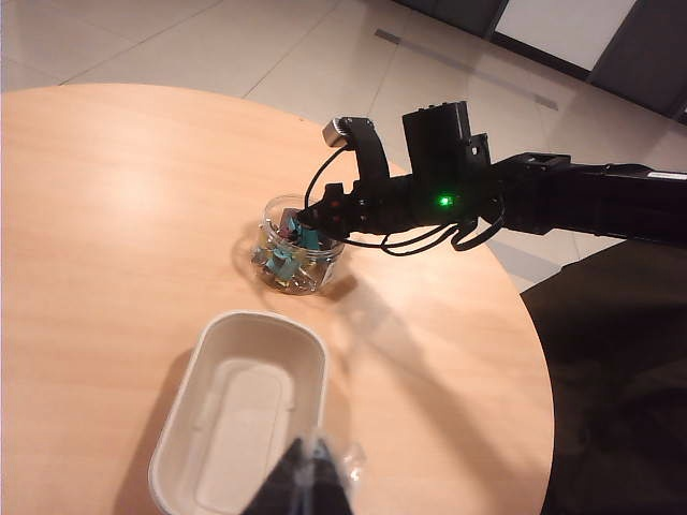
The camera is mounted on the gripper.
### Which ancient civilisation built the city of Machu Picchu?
The Inca civilisation

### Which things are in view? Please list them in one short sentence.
A round wooden table, a clear jar of small colourful items, an empty beige container, a black robotic arm and the tip of a dark gripper are in view.

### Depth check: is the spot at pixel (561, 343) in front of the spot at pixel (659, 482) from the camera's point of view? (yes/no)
No.

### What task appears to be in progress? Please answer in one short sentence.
A robotic arm appears to be reaching into a clear jar to pick up small items.

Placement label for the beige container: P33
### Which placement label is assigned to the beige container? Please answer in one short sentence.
The placement label assigned to the beige container is P33.

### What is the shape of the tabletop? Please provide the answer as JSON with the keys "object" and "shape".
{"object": "tabletop", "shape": "round"}

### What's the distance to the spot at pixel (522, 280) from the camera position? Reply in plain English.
That's 202.9cm.

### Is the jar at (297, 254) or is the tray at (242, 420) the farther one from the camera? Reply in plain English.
I'd go with the jar.

